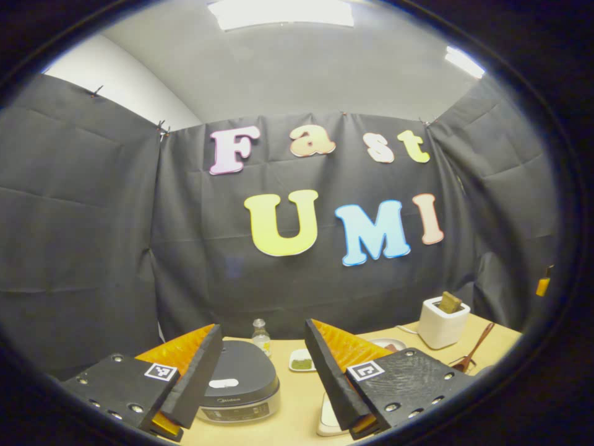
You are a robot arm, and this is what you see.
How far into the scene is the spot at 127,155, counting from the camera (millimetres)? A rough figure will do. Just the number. 732
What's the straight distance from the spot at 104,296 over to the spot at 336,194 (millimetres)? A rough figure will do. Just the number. 1224
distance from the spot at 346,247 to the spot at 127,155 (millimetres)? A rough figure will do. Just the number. 1308
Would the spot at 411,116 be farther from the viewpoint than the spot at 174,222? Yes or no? Yes
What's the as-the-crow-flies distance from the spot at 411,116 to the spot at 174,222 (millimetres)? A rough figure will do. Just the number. 3433
